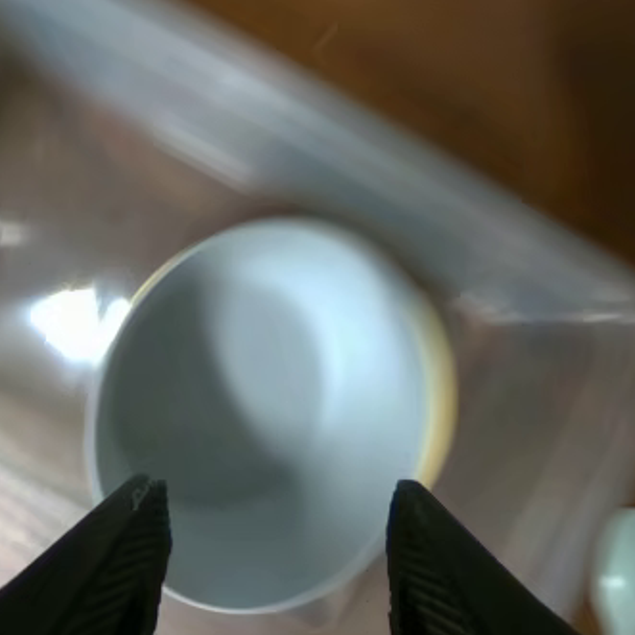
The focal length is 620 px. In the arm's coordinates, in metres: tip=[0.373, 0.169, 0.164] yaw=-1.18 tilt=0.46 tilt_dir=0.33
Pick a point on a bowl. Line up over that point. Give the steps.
Bowl: at (273, 398)
Spot straight below the gripper: (258, 396)
Offset right in the picture ≈ 0.006 m
Offset up in the picture ≈ 0.000 m
Picture right, in the arm's axes = (cos(yaw), sin(yaw)) = (cos(-1.18), sin(-1.18)) = (0.381, -0.925)
Picture up, in the arm's axes = (-sin(yaw), cos(yaw)) = (0.925, 0.381)
Move = offset right · picture right + offset up · picture up = 0.006 · (0.381, -0.925) + 0.000 · (0.925, 0.381) = (0.002, -0.006) m
Target = tip + move = (0.373, 0.169) + (0.002, -0.006) = (0.375, 0.163) m
Length of the move = √(0.002² + (-0.006)²) = 0.006 m
Lined up before the move (within 0.02 m)? 0.006 < 0.02, so yes
